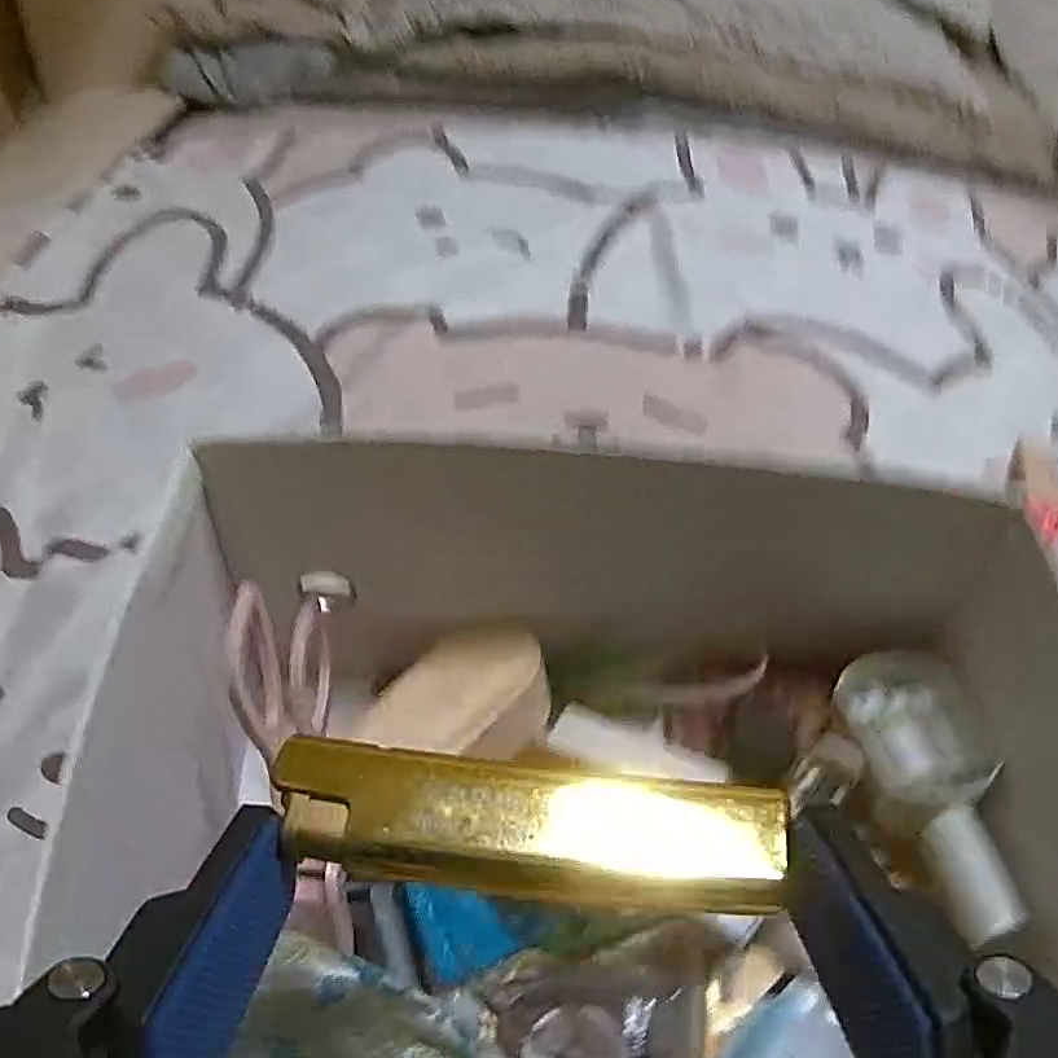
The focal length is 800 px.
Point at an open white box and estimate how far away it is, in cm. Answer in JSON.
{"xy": [618, 513], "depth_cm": 23.4}
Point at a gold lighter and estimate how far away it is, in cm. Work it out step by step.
Position in the image: (540, 824)
Edges: (520, 900), (535, 766)
Apparent size = sqrt((535 - 520)**2 + (900 - 766)**2) = 135 px
True size ~ 2.0 cm
Distance from the camera = focal length * true size / apparent size = 800 * 2.0 / 135 = 11.9 cm
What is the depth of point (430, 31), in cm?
58.8
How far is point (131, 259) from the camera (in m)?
0.47
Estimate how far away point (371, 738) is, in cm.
24.3
